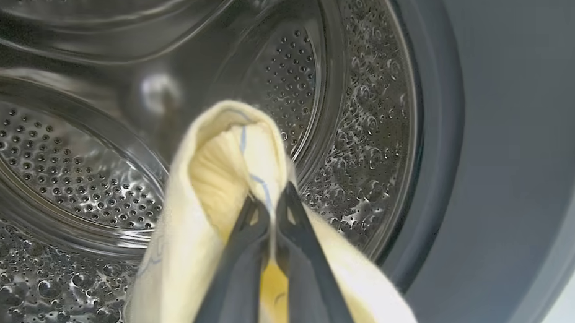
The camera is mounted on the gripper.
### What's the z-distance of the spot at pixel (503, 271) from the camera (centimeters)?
13.6

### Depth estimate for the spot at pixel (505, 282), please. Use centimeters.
13.5

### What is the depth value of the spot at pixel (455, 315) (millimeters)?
155

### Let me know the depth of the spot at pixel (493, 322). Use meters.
0.139

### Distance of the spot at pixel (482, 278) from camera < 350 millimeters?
Yes.

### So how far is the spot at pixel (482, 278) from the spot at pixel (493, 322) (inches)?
0.7

